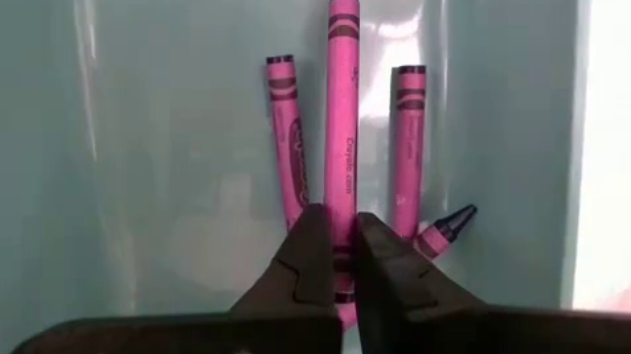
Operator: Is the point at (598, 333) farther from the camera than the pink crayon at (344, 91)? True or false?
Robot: false
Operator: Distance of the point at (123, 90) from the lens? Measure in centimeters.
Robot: 14.1
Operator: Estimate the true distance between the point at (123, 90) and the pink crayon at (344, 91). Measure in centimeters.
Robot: 7.9
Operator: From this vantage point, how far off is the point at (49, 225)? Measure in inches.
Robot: 5.2
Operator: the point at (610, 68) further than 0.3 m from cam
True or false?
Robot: false
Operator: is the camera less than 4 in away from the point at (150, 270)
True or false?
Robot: false
